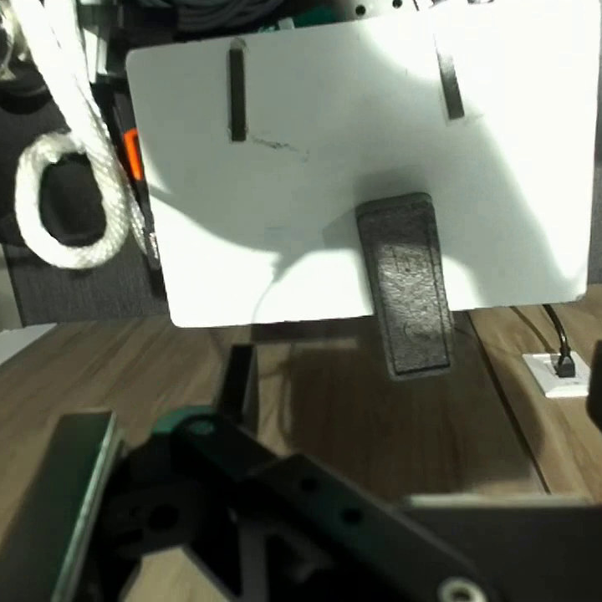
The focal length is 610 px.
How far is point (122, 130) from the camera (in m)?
0.461
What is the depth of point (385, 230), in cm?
39.8
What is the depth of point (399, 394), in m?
0.909
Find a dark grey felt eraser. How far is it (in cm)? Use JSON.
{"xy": [397, 220], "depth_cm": 39.5}
